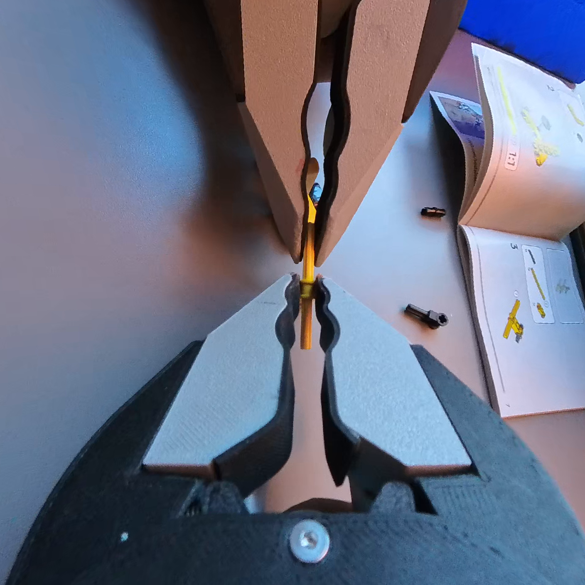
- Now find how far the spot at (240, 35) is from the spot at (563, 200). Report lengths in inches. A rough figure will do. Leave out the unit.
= 9
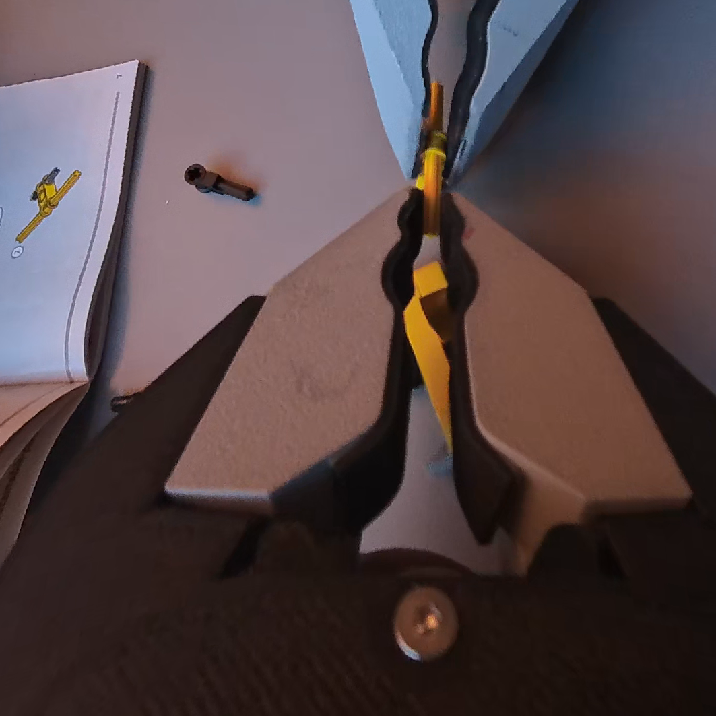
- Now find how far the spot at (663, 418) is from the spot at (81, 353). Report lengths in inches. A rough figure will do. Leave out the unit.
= 7
